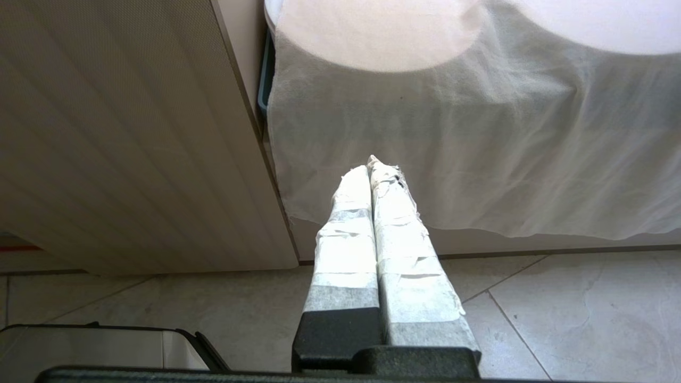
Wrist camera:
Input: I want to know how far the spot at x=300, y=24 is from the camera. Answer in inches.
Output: Looks like 14 in.
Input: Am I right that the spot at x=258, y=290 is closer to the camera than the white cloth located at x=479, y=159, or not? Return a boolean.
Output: false
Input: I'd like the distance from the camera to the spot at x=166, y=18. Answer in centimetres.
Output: That's 24 cm.
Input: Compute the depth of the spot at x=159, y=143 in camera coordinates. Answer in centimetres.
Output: Approximately 35 cm.
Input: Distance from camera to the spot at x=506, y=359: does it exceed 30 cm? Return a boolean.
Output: true
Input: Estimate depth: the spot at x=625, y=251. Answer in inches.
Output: Approximately 29 in.
